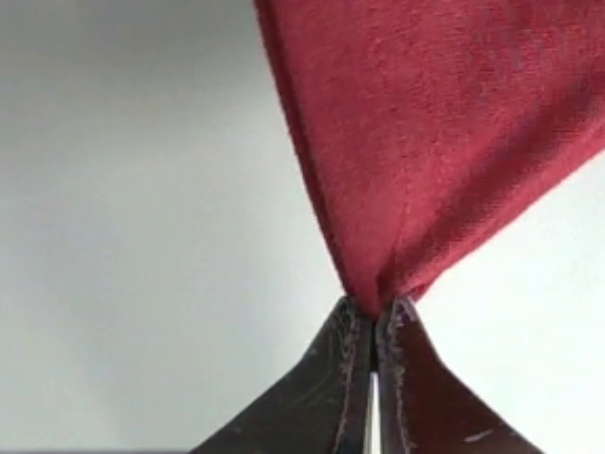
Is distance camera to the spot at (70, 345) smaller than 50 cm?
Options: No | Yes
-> Yes
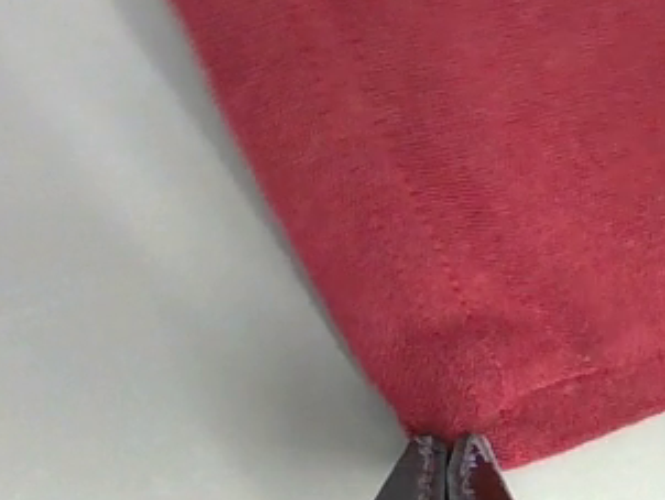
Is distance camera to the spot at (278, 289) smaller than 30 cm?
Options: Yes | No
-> Yes
